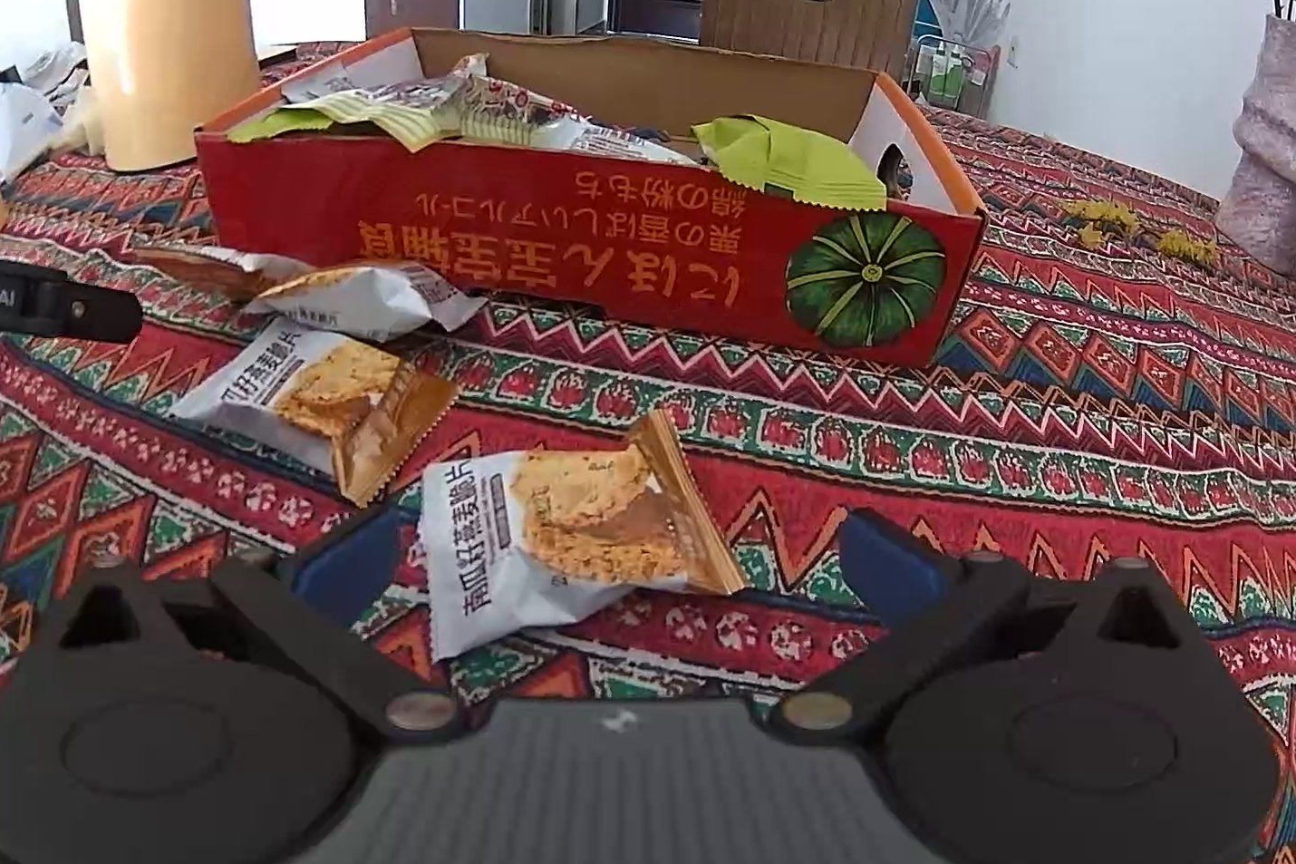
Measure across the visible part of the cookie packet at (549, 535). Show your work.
True size: about 7.3 cm
Edges: (427, 563), (703, 500)
Size in pixels = sqrt((703 - 427)^2 + (563 - 500)^2) = 283 px
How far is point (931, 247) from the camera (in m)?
0.214
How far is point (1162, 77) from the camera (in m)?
0.799
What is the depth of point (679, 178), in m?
0.216
